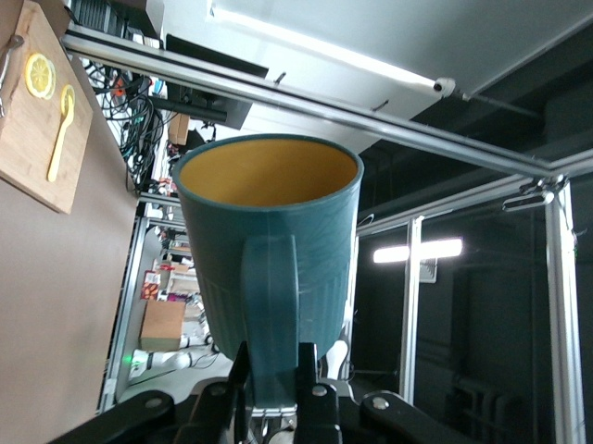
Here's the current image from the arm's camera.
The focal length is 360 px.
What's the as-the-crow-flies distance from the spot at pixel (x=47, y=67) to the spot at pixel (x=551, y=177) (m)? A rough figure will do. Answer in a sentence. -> The real-world distance between the spot at pixel (x=47, y=67) and the spot at pixel (x=551, y=177) is approximately 1.15 meters.
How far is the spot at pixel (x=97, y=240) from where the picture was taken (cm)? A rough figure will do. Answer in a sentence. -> Relative to the camera, the spot at pixel (x=97, y=240) sits at a depth of 108 centimeters.
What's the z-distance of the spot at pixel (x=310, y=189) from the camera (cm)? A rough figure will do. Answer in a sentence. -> The range from the camera to the spot at pixel (x=310, y=189) is 18 centimeters.
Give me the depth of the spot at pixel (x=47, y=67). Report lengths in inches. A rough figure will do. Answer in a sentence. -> From the lens, the spot at pixel (x=47, y=67) is about 21 inches away.
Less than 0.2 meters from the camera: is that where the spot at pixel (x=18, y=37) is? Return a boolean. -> false
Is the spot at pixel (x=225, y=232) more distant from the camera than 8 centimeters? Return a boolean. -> true
